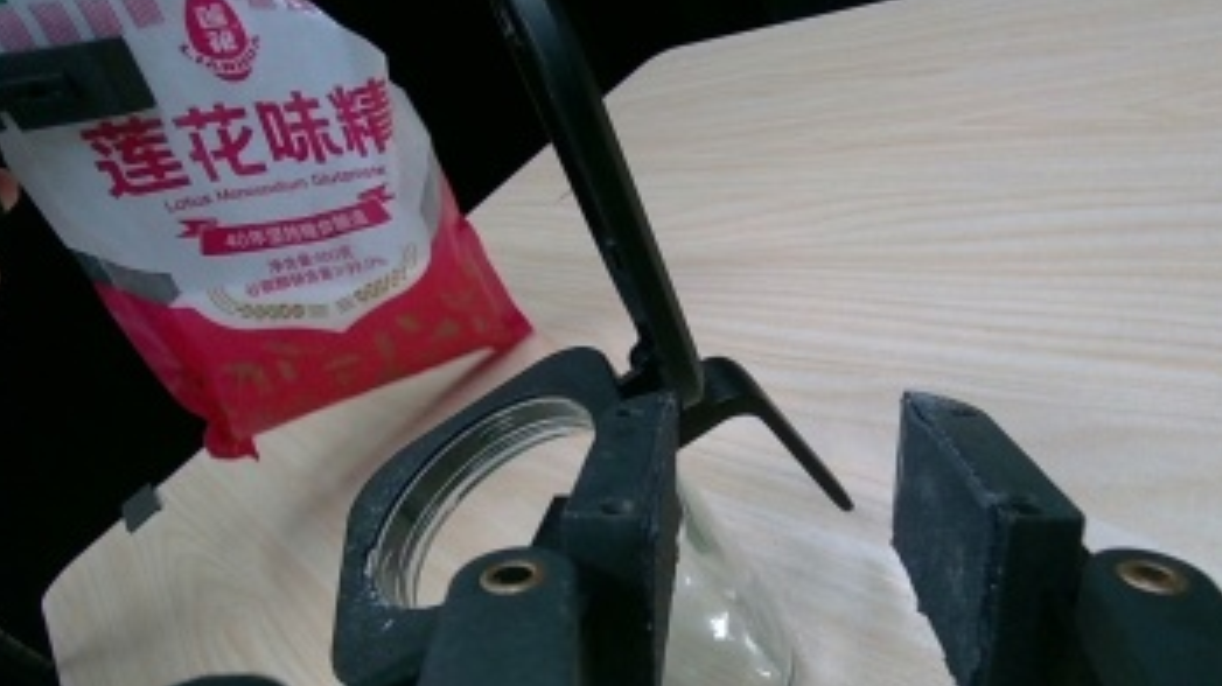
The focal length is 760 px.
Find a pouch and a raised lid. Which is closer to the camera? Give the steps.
Pouch: pixel (246, 197), depth ≈ 28.6 cm
Raised lid: pixel (593, 180), depth ≈ 10.5 cm
Compare the depths: 10.5 < 28.6
Closer to the camera: raised lid
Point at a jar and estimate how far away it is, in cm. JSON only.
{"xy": [684, 670], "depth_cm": 20.7}
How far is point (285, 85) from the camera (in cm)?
27.3
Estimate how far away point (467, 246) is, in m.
0.343
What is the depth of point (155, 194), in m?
0.276
